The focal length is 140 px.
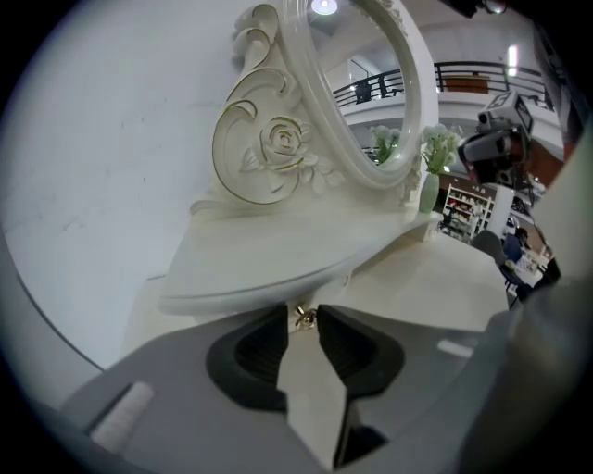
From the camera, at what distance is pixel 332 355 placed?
3.20 inches

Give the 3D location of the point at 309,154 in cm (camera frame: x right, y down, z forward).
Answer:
(1.7, -12.6, 18.8)

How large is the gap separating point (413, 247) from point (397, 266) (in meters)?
0.142

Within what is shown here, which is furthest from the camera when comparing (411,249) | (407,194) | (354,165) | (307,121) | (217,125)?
(407,194)

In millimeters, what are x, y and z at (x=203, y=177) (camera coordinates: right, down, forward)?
(-117, -76, 146)

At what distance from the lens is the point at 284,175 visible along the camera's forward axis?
181 mm

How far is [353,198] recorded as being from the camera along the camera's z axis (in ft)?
0.919

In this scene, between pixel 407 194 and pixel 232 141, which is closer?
pixel 232 141

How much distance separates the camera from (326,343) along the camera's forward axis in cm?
8.6

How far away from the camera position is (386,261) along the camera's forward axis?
271 millimetres

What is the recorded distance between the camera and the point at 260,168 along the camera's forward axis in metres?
0.160

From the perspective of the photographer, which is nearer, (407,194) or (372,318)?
(372,318)

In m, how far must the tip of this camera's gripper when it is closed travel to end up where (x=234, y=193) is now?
0.147

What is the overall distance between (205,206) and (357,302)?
0.796 ft

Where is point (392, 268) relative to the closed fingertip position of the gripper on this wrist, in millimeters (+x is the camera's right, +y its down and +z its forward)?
(183, 8, 140)

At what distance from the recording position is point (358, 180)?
261 mm

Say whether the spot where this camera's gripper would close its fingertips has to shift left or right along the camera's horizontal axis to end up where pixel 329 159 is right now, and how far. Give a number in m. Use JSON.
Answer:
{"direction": "right", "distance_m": 0.043}

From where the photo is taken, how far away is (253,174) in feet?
0.523

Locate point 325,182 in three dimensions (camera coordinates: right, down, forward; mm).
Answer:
(47, -96, 226)

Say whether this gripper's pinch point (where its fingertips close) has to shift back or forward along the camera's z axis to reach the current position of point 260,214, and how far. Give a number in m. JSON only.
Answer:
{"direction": "forward", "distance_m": 0.078}

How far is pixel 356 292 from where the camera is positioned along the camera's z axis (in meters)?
0.201

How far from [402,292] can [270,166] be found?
281mm

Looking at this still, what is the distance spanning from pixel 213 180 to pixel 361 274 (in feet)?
0.881

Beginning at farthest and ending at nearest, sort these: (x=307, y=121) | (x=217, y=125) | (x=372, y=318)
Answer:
(x=307, y=121) → (x=217, y=125) → (x=372, y=318)

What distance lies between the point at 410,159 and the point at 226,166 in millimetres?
504

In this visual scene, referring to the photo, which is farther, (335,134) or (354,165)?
(354,165)

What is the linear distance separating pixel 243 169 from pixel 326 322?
176mm
